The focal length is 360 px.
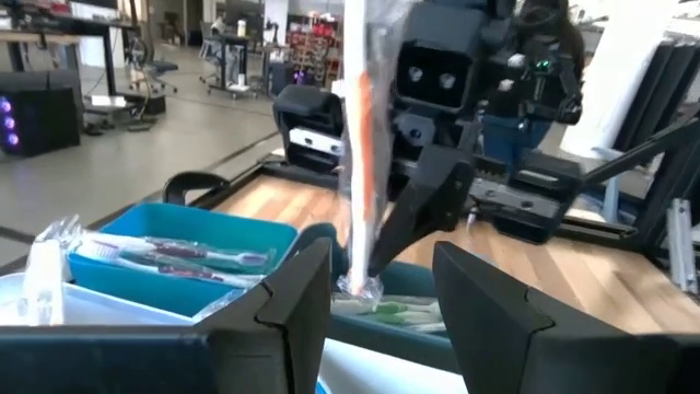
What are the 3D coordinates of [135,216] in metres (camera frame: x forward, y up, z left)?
(0.391, -0.018, 0.242)

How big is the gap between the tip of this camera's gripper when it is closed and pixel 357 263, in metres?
0.066

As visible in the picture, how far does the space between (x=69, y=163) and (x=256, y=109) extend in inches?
110.14

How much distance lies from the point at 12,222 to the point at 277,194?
222.5 cm

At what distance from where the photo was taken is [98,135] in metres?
3.502

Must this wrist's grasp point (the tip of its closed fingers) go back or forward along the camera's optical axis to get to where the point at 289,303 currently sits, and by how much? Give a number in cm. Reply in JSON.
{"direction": "back", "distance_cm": 4.3}

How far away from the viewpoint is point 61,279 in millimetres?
258

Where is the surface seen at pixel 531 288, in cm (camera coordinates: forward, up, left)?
(7.4, -1.9, -3.8)

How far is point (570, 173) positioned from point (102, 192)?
9.633ft

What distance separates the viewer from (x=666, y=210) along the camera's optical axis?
0.591 meters

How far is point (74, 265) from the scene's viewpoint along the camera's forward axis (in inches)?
11.75

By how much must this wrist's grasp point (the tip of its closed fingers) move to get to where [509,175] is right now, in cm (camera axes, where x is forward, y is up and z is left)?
(9.5, 3.3, -8.1)

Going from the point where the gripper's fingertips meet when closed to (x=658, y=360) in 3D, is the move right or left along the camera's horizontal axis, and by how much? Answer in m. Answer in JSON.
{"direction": "right", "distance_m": 0.023}

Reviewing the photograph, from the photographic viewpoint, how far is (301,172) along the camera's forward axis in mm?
718

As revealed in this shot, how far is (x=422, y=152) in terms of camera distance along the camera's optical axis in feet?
0.648

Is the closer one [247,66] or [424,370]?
[424,370]

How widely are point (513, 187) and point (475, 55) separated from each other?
3.03 inches

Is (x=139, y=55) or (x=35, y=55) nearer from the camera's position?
(x=35, y=55)

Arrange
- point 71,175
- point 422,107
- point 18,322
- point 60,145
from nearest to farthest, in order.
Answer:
point 422,107
point 18,322
point 71,175
point 60,145

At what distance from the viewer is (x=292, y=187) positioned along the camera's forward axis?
68.4 centimetres

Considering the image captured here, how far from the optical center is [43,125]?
2.905 metres

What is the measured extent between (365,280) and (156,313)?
0.177 metres

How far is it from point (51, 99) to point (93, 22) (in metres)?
1.281

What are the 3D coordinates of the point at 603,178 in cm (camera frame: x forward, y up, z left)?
(59.8, 3.6, -42.8)

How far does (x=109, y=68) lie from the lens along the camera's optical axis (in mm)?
4058

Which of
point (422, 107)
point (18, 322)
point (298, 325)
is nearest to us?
point (298, 325)

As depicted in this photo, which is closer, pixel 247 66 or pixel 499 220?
pixel 499 220
